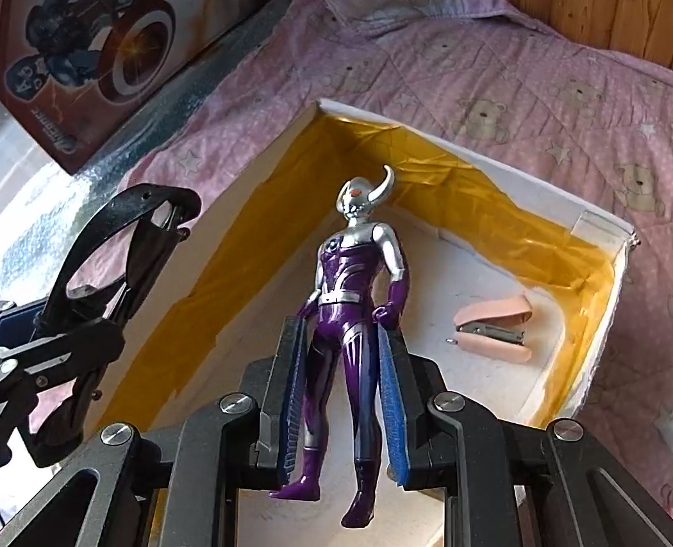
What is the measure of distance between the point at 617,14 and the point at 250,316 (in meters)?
0.545

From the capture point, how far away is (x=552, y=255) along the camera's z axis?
0.233 meters

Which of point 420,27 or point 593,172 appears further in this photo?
point 420,27

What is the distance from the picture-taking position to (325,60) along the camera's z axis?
1.511ft

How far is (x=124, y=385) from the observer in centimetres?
24.2

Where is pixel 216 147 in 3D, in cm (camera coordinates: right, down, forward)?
(-13.6, -14.0, 41.7)

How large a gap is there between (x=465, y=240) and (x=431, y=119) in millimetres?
157

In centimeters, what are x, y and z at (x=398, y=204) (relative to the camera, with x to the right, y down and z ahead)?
(5.0, -5.5, 31.2)

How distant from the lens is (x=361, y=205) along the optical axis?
0.480 ft

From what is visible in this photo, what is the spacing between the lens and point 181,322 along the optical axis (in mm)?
264

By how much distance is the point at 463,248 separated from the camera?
0.312 meters

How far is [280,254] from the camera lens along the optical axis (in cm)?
31.7

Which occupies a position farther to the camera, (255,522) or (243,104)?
(243,104)

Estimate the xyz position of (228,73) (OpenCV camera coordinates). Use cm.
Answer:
(-15.0, -27.0, 47.7)

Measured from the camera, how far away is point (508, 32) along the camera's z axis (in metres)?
0.413

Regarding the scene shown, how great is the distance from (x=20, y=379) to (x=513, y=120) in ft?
1.417

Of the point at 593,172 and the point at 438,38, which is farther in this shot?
the point at 438,38

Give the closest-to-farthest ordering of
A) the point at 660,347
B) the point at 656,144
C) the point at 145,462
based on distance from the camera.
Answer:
the point at 145,462
the point at 660,347
the point at 656,144

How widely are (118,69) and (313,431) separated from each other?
57.2cm

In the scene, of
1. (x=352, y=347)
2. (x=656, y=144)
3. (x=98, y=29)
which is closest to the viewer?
(x=352, y=347)

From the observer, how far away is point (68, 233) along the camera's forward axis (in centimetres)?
42.9

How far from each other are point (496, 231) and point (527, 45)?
1.058 feet
